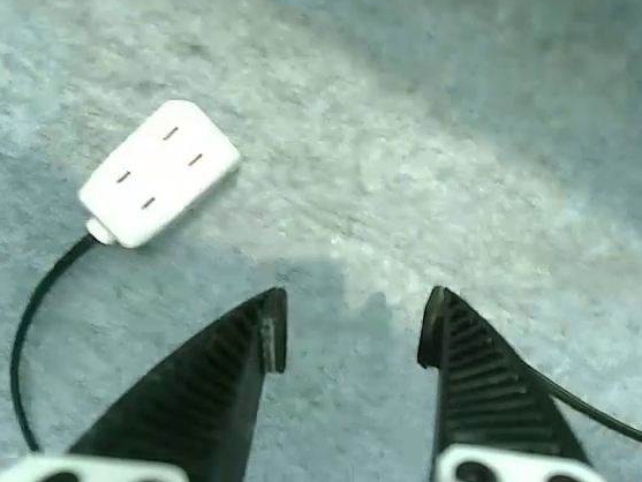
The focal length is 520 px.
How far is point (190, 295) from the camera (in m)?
0.212
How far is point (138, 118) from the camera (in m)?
0.188
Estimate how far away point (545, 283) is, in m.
0.225
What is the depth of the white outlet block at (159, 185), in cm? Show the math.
Physical size ~ 3.0 cm
Edge pixels: (122, 142), (183, 213)
Size in pixels = sqrt((183 - 122)**2 + (213 - 142)**2) = 94 px
Depth = focal length * physical size / size in pixels = 520 * 3.0 / 94 = 16.6 cm
